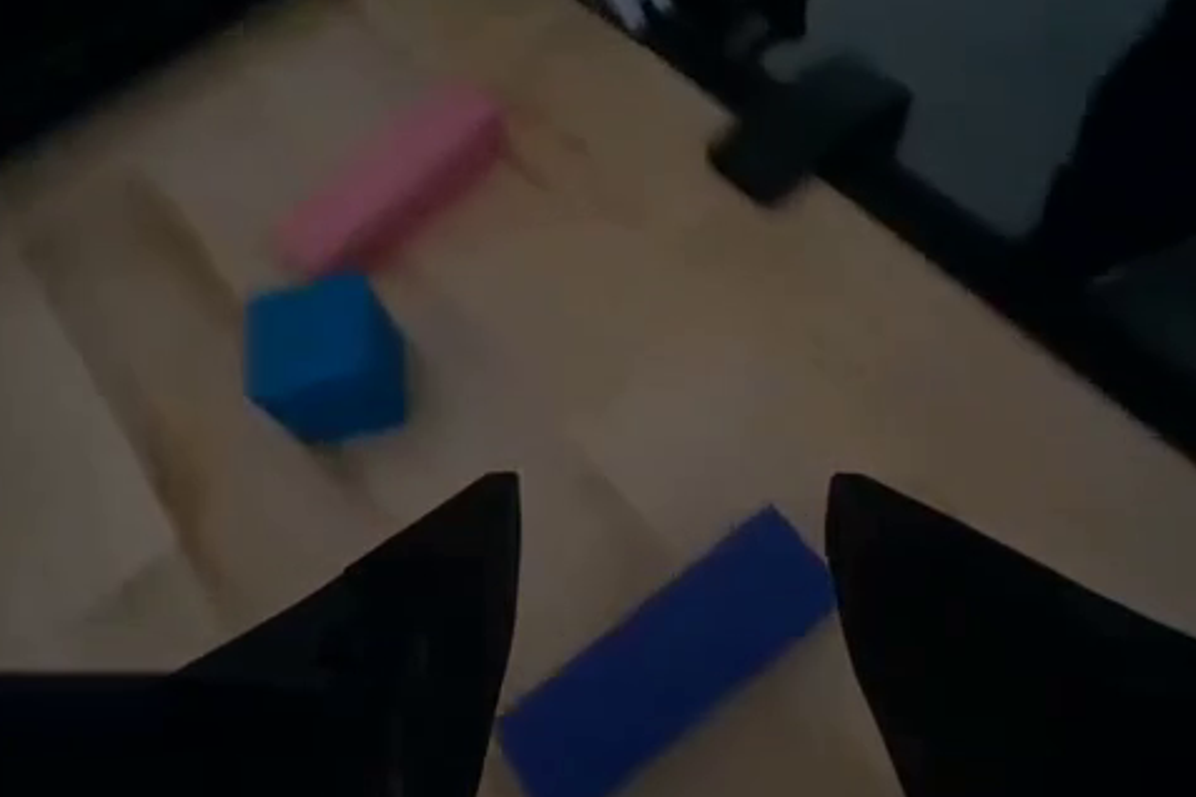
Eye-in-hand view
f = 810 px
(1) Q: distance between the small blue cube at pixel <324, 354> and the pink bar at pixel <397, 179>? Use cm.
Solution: 6.8
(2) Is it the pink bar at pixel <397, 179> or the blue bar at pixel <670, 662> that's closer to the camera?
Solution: blue bar
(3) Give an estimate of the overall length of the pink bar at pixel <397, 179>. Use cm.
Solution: 7.8
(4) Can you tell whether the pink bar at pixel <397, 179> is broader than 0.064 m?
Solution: no
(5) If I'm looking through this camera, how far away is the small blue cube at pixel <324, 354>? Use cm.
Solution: 19.3
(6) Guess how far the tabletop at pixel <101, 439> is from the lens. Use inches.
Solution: 8.9
